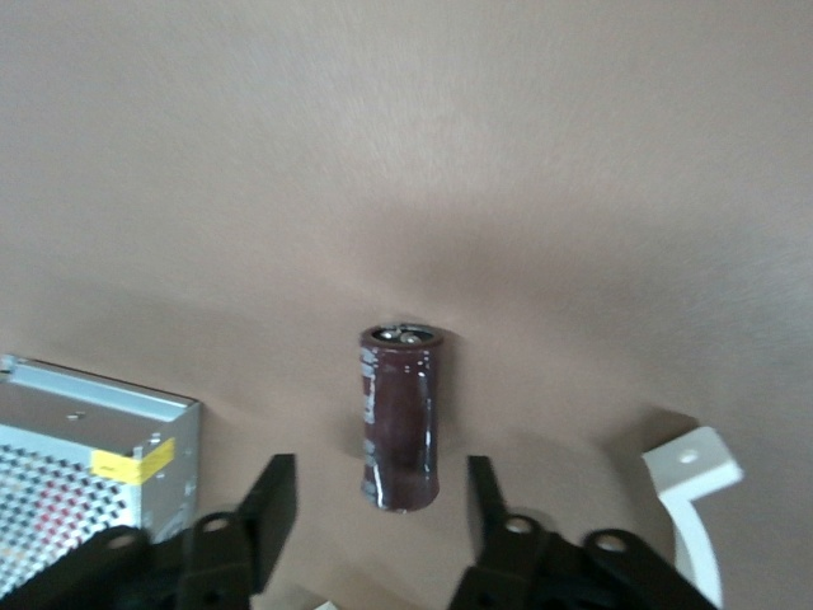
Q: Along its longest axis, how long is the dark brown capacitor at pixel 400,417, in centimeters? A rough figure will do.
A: 7
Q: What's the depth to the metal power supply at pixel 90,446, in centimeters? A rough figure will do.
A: 17
